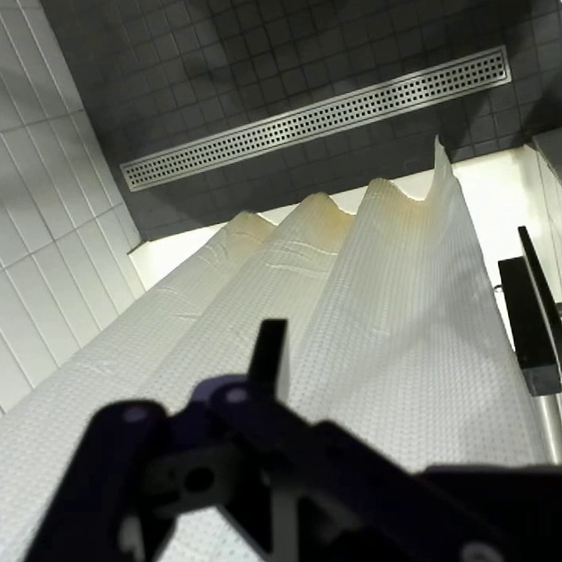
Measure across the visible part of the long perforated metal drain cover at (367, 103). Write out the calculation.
True size ≈ 94.4 cm
Opposite edges: (124, 175), (507, 63)
Size in pixels = √((507 − 124)² + (175 − 63)²) = 399 px
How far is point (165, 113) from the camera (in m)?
1.36
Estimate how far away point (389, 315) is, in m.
0.74
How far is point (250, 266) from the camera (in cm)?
91.2
